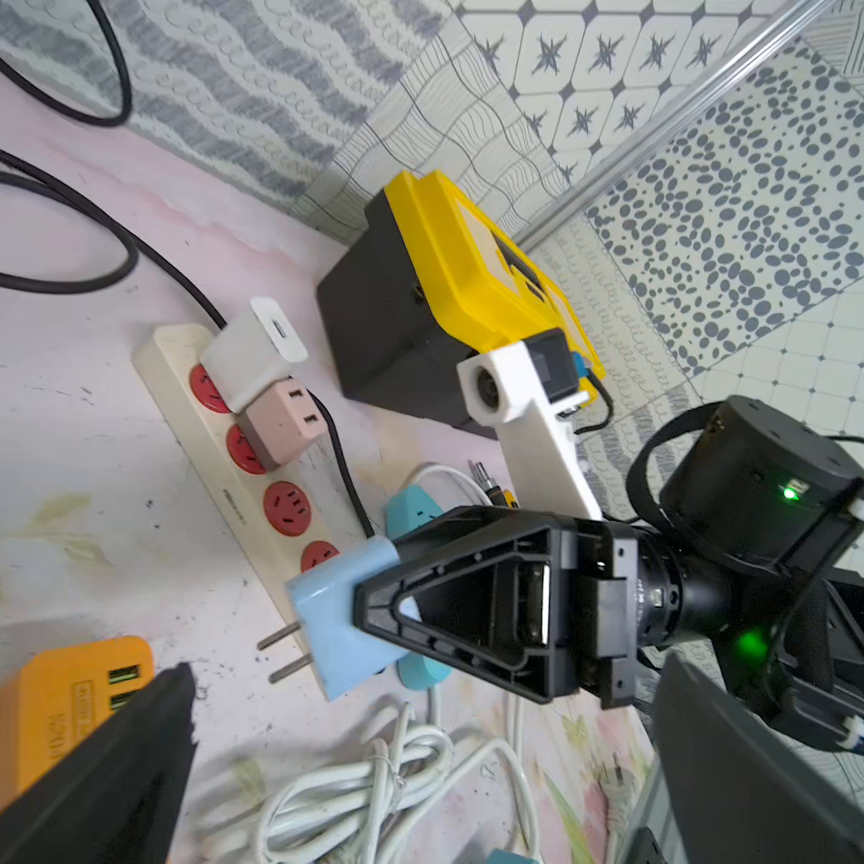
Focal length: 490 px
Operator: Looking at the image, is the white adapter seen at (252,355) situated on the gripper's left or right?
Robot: left
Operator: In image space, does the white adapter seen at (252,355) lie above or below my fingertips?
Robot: above
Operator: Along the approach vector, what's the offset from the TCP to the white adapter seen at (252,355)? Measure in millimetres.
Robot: 229
